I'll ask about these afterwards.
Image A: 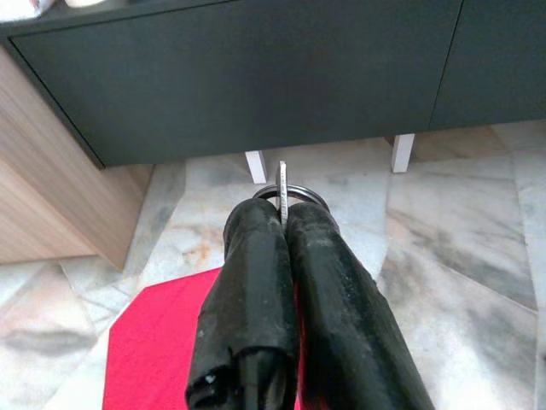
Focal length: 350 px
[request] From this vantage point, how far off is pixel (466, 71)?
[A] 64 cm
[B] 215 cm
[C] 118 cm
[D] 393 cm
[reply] [A]
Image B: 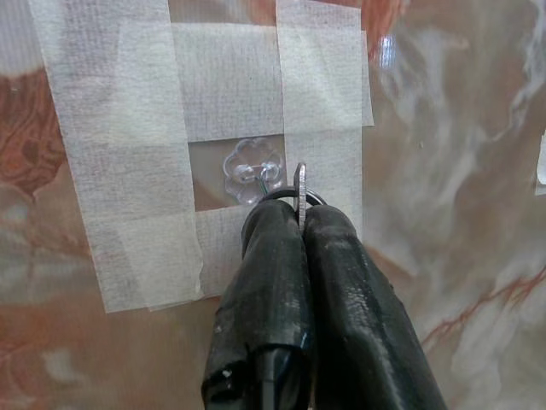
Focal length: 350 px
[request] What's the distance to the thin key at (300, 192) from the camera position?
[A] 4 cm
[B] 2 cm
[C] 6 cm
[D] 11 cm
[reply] [D]
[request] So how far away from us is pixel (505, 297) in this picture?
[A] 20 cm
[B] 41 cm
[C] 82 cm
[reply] [A]
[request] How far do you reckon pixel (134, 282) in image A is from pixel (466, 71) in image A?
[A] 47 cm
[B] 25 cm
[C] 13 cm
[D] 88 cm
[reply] [D]
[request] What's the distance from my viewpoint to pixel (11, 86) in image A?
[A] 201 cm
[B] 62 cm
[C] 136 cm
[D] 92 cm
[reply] [B]
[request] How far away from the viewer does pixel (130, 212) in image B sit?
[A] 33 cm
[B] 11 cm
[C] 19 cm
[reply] [B]
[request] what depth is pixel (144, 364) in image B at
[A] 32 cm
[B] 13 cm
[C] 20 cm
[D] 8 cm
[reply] [B]
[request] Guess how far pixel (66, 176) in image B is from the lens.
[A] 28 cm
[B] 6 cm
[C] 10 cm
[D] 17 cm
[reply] [C]
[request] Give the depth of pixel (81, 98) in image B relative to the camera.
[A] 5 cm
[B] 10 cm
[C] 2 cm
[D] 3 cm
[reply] [B]
